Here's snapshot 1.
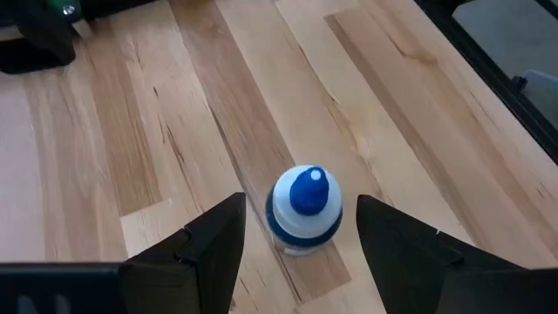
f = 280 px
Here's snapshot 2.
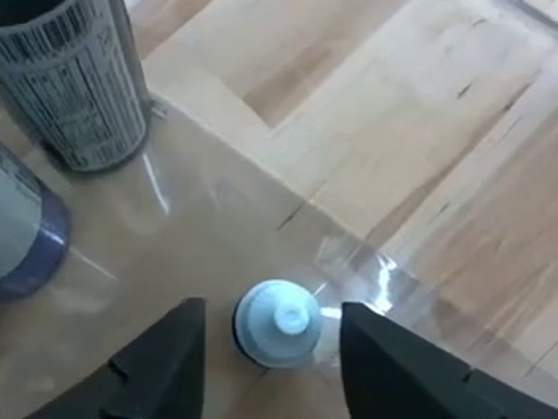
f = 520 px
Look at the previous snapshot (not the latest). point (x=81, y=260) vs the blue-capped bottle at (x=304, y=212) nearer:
The blue-capped bottle at (x=304, y=212)
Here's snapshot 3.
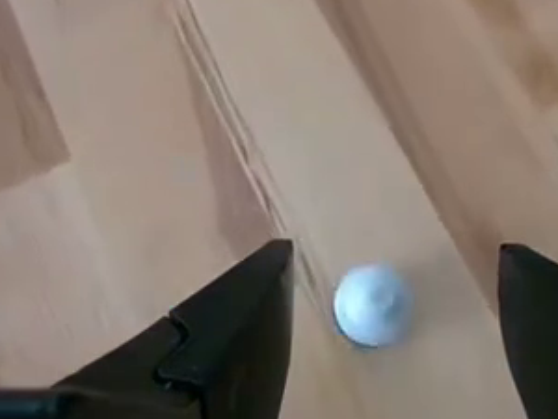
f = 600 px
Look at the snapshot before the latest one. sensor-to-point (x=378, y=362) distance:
9 cm
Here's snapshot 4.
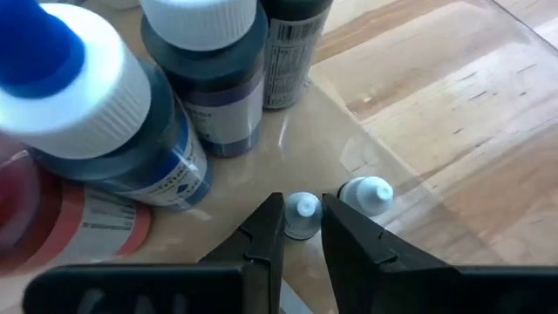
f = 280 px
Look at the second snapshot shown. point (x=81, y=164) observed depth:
14 cm
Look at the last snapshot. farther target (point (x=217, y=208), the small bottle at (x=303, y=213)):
Point (x=217, y=208)
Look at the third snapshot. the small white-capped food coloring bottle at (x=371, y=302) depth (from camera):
12 cm
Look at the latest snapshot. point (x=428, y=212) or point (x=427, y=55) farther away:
Point (x=427, y=55)
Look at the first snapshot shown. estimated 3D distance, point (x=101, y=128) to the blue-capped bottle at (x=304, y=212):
21 cm
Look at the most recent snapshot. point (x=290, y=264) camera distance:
14 cm
